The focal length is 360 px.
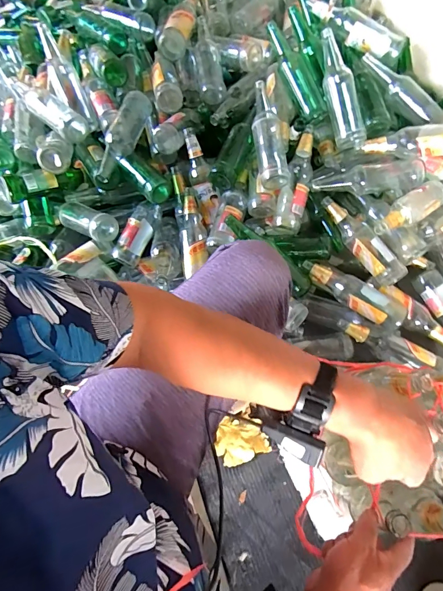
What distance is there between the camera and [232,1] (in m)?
1.083

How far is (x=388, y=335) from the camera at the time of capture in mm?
842

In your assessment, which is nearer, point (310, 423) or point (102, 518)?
point (102, 518)

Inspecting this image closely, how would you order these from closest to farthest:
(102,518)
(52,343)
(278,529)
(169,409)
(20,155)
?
1. (102,518)
2. (52,343)
3. (169,409)
4. (278,529)
5. (20,155)

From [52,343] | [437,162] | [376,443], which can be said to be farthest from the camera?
[437,162]

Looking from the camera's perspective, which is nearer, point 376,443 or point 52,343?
point 52,343

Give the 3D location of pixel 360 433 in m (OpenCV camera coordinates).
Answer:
(0.140, 0.139, 0.354)

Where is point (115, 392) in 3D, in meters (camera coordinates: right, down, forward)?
(-0.129, 0.119, 0.447)

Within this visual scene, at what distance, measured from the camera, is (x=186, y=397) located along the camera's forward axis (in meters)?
0.450

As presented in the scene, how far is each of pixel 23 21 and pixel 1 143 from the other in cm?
55.7

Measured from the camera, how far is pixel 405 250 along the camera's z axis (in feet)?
2.766

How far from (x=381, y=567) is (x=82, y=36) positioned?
1361 millimetres

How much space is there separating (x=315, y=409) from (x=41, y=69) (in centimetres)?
113.3

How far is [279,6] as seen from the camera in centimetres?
109.9

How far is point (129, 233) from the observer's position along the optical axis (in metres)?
0.890

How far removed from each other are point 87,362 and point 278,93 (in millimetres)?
896

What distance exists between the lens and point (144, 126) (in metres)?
0.908

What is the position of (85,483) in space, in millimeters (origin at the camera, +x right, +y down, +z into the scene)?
(-87, 121, 235)

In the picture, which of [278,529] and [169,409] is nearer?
[169,409]

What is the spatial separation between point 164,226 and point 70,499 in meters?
0.791

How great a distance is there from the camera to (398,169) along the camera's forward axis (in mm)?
872

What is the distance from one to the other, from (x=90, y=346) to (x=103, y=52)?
91.4cm

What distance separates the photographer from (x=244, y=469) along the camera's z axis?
800 millimetres
